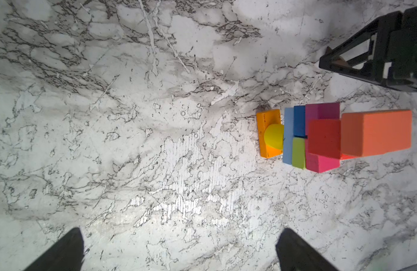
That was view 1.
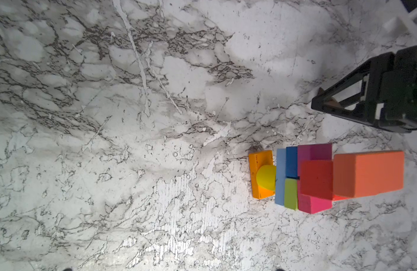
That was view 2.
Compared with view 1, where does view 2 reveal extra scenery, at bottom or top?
top
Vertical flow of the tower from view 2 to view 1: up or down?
up
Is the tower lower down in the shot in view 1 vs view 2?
no
